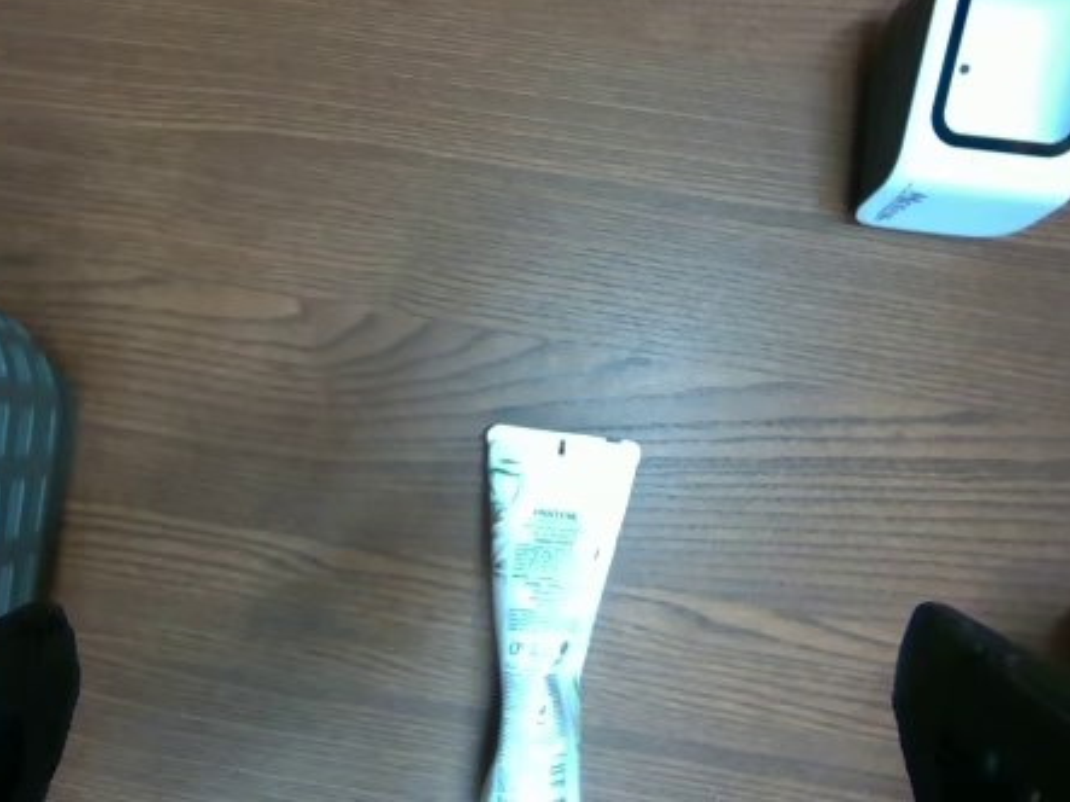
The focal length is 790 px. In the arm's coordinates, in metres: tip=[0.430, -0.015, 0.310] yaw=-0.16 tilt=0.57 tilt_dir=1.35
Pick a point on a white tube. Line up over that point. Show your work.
White tube: at (559, 474)
Going straight down, the gripper lands at: (450, 502)
Error right in the picture ≈ 0.054 m
Error up in the picture ≈ 0.015 m
Picture right, in the arm's axes = (cos(yaw), sin(yaw)) = (cos(-0.16), sin(-0.16)) = (0.987, -0.159)
Picture up, in the arm's axes = (-sin(yaw), cos(yaw)) = (0.159, 0.987)
Move = error right * picture right + error up * picture up = 0.054 * (0.987, -0.159) + 0.015 * (0.159, 0.987) = (0.056, 0.006) m
New position = tip + move = (0.430, -0.015) + (0.056, 0.006) = (0.486, -0.009) m
Length of the move = sqrt(0.056^2 + 0.006^2) = 0.056 m
Already lined up (within 0.02 m)? 0.056 >= 0.02, so no
